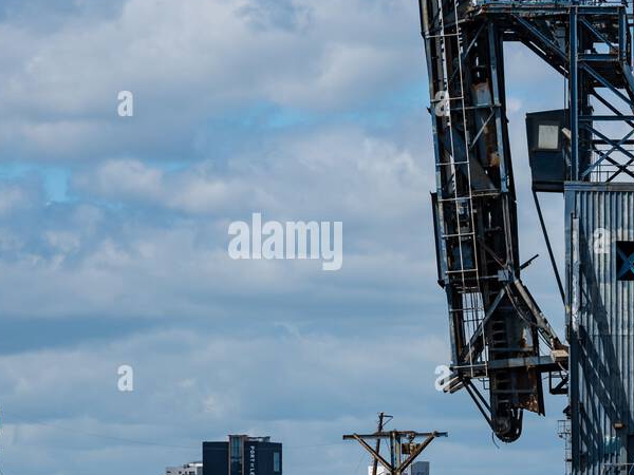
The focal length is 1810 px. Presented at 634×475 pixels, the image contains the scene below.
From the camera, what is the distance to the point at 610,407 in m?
63.5

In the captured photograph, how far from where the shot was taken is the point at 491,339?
6704 centimetres

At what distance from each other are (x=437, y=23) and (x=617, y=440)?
16293 millimetres

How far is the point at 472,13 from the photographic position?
215 ft

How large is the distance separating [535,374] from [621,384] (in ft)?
13.0

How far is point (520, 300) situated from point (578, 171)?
16.9 feet

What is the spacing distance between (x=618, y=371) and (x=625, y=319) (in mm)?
1833

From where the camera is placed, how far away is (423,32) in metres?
66.5

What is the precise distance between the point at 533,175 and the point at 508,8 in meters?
6.07

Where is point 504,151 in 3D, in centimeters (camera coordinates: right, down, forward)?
(679, -312, 6581)

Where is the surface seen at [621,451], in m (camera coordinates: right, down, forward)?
(10.68, 7.50, 63.41)

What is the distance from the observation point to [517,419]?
6834 centimetres

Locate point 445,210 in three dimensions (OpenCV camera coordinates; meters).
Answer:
(4.70, -0.98, 66.40)

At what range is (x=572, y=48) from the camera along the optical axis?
65.5 metres

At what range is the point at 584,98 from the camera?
6642cm

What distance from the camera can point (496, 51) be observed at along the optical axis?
66.2 metres

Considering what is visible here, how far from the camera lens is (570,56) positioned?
65581 millimetres

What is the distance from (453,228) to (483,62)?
242 inches
